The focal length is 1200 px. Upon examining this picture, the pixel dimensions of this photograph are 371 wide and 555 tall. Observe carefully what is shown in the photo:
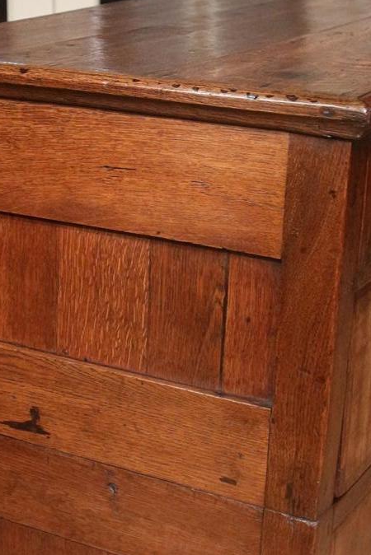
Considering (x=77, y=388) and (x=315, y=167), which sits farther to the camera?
(x=77, y=388)

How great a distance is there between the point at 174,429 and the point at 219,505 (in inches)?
3.6

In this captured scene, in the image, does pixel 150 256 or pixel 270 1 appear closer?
pixel 150 256

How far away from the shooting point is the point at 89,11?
1657 millimetres

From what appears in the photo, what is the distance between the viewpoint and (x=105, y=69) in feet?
3.80

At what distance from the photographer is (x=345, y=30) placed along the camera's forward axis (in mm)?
1468

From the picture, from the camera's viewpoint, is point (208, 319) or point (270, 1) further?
point (270, 1)

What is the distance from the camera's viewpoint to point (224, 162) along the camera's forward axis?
111cm

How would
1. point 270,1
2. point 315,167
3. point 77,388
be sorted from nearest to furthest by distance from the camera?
point 315,167
point 77,388
point 270,1

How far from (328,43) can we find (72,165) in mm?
344

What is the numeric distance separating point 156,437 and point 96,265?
0.19 m

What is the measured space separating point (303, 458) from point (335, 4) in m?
0.81

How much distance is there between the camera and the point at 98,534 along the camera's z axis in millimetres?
1312

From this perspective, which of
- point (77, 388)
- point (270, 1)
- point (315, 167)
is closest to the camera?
point (315, 167)

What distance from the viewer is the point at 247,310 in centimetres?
115

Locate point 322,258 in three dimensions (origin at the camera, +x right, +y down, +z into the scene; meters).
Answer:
(0.12, -0.02, 1.09)

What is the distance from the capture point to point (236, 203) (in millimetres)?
1113

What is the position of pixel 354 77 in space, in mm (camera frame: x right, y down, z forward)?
(152, -180, 1129)

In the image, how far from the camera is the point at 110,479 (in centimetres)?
128

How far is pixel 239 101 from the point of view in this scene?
42.0 inches

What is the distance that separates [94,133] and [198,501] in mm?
390

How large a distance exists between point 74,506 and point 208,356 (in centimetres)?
26

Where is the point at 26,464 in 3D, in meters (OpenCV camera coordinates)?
(-0.18, 0.21, 1.33)
